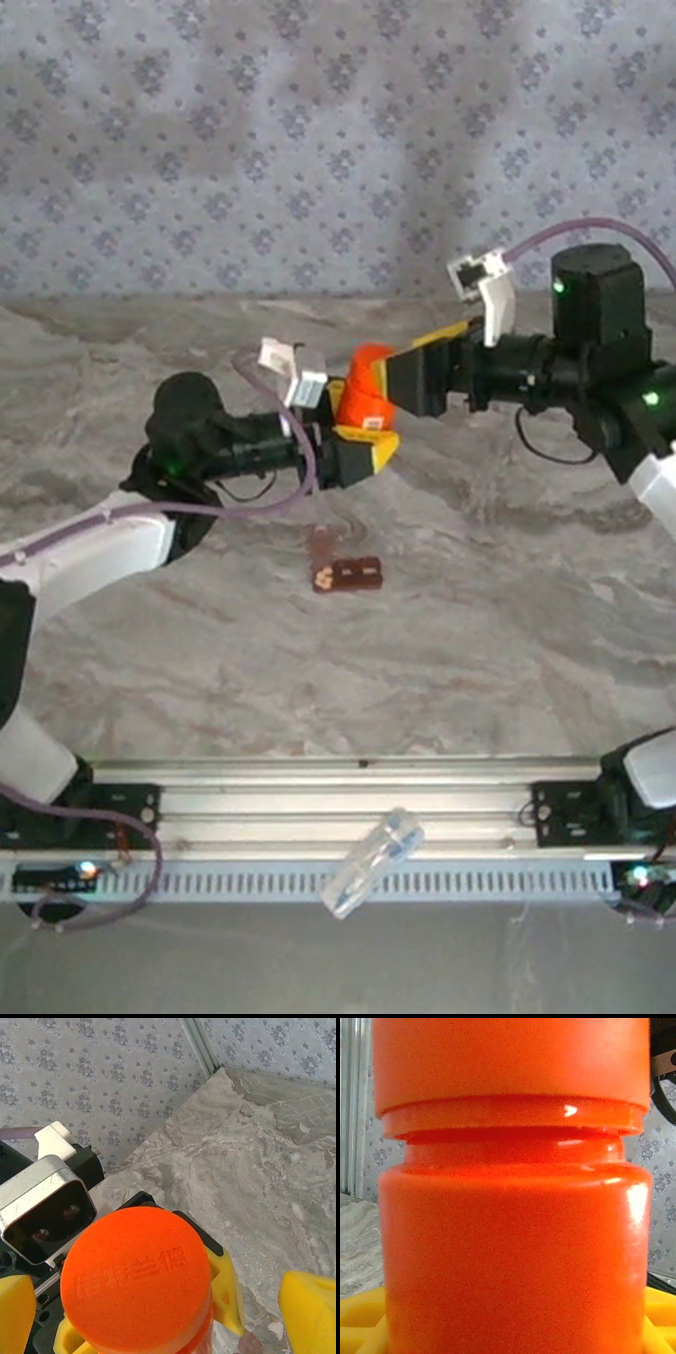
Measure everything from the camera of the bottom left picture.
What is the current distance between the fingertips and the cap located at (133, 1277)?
8mm
